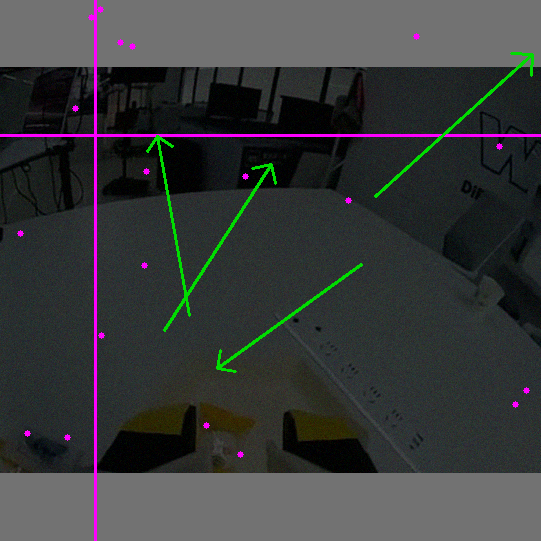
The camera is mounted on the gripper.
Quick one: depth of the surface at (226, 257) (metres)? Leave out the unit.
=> 0.467
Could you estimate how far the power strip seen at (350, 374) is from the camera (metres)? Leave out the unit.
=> 0.317
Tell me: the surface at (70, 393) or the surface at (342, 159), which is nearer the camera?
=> surface at (70, 393)
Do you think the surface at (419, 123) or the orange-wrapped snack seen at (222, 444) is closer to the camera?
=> orange-wrapped snack seen at (222, 444)
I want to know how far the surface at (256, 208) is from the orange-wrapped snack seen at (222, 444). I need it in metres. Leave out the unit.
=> 0.565
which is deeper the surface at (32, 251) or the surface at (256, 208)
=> surface at (256, 208)
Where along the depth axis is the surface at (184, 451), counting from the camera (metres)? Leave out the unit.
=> 0.068
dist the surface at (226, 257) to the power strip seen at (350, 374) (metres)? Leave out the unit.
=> 0.272
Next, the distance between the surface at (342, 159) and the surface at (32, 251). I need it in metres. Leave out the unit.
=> 2.564
